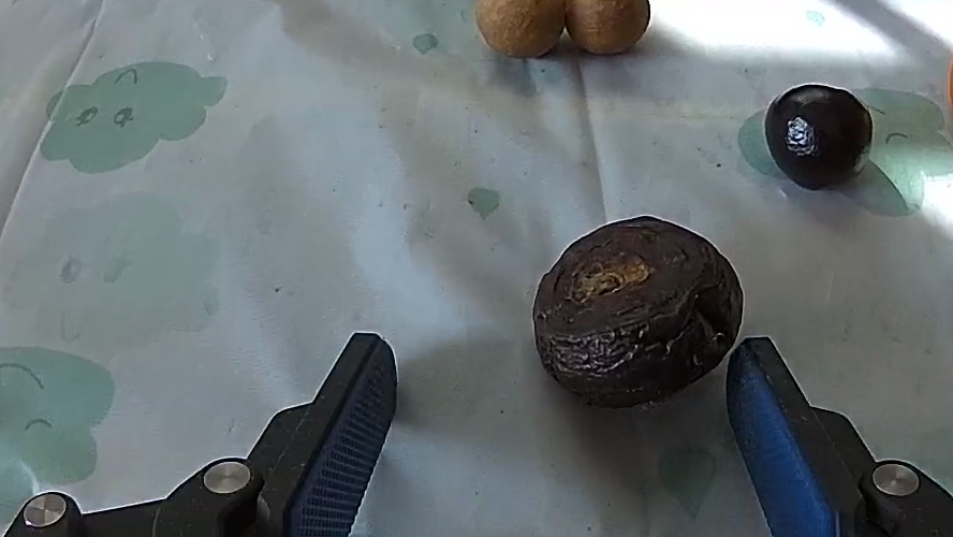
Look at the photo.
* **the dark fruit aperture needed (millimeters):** 37
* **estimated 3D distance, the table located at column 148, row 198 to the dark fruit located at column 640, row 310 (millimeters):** 128
